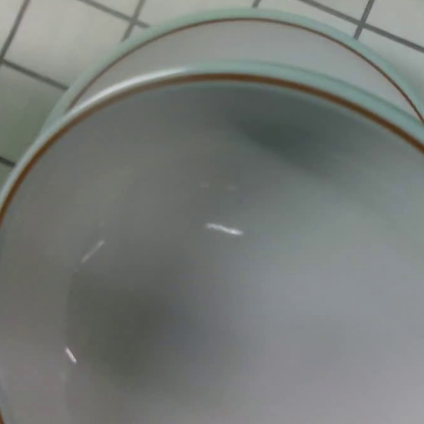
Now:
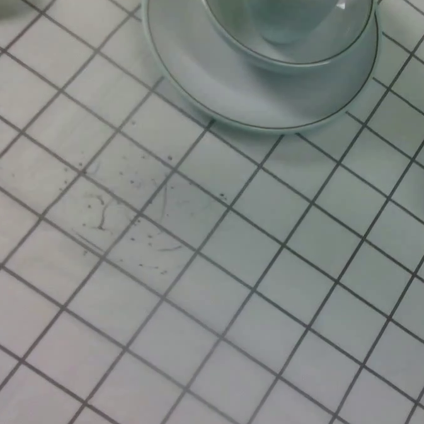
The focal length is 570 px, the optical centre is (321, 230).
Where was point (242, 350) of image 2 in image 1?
out of view
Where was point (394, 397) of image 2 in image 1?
out of view
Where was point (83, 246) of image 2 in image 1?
out of view
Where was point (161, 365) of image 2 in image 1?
out of view
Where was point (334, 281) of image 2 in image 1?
out of view
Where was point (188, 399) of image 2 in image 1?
out of view
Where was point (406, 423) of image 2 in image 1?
out of view
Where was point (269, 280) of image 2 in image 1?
out of view
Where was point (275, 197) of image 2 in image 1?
out of view
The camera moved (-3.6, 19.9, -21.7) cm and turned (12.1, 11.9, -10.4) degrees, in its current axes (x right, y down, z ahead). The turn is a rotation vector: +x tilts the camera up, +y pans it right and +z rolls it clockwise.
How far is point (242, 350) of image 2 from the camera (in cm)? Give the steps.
In image 1: out of view, so can't triangulate
Depth by eye ≈ 39.4 cm
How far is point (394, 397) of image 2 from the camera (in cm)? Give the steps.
In image 1: out of view, so can't triangulate
Depth by eye ≈ 41.2 cm
